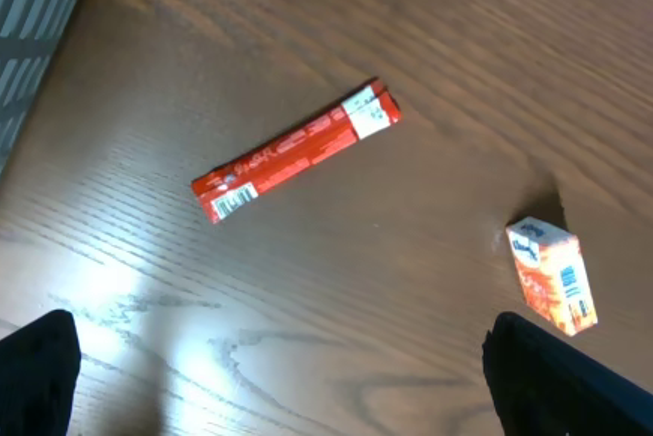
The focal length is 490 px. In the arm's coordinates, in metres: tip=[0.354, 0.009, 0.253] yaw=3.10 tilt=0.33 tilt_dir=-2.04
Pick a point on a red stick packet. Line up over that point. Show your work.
Red stick packet: pixel (294, 152)
Spot straight below the gripper: (225, 156)
Gap right in the image: about 0.049 m
Gap up in the image: about 0.004 m
Image right, in the arm's axes = (cos(yaw), sin(yaw)) = (cos(3.10), sin(3.10)) = (-0.999, 0.042)
Image up, in the arm's axes = (-sin(yaw), cos(yaw)) = (-0.042, -0.999)
Move = gap right * image right + gap up * image up = 0.049 * (-0.999, 0.042) + 0.004 * (-0.042, -0.999) = (-0.049, -0.002) m
Goal = tip + move = (0.354, 0.009) + (-0.049, -0.002) = (0.305, 0.007) m
Length of the move = sqrt((-0.049)^2 + (-0.002)^2) = 0.049 m
Lined up to begin with (within 0.02 m)? 0.049 >= 0.02, so no
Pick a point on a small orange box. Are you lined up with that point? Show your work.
Small orange box: pixel (551, 275)
Spot straight below the gripper: (225, 156)
Gap right in the image: about 0.228 m
Gap up in the image: about -0.081 m
Image right, in the arm's axes = (cos(yaw), sin(yaw)) = (cos(3.10), sin(3.10)) = (-0.999, 0.042)
Image up, in the arm's axes = (-sin(yaw), cos(yaw)) = (-0.042, -0.999)
Move = gap right * image right + gap up * image up = 0.228 * (-0.999, 0.042) + (-0.081) * (-0.042, -0.999) = (-0.224, 0.090) m
Goal = tip + move = (0.354, 0.009) + (-0.224, 0.090) = (0.130, 0.099) m
Length of the move = sqrt((-0.224)^2 + 0.090^2) = 0.241 m
Lined up (within 0.02 m)? 0.241 >= 0.02, so no
